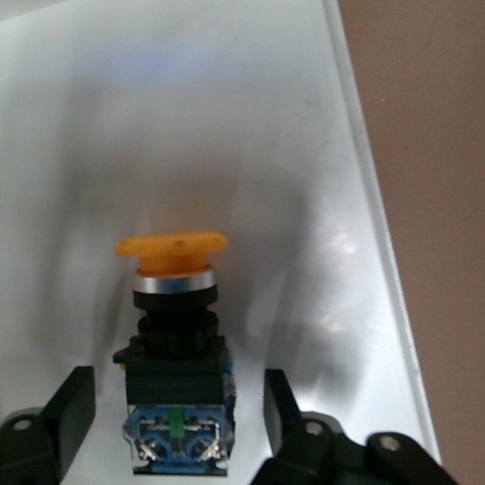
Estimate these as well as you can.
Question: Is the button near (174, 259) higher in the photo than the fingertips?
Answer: yes

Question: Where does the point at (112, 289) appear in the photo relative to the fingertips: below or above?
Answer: above

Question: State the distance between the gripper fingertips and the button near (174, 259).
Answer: 0.064 meters

